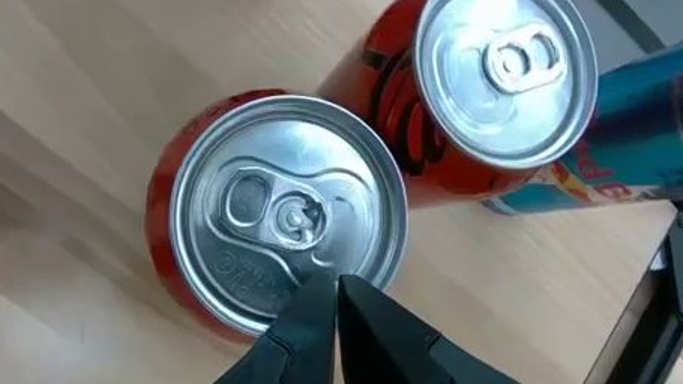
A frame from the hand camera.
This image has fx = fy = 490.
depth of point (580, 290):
11 in.
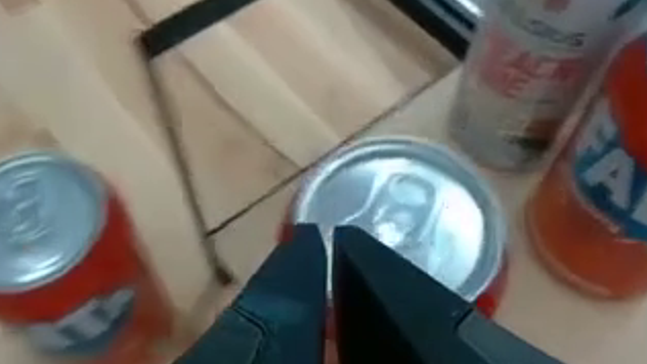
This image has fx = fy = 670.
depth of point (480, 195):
7 in.
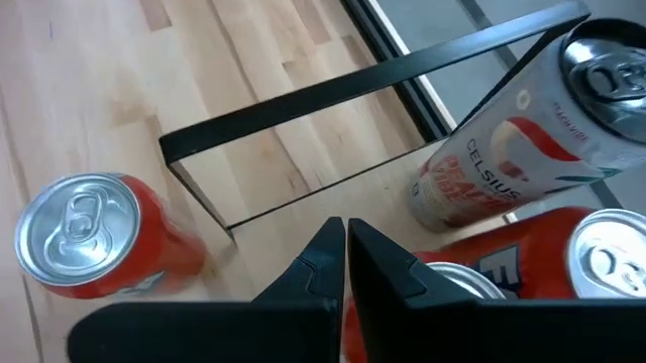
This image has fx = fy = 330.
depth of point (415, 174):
10 in.
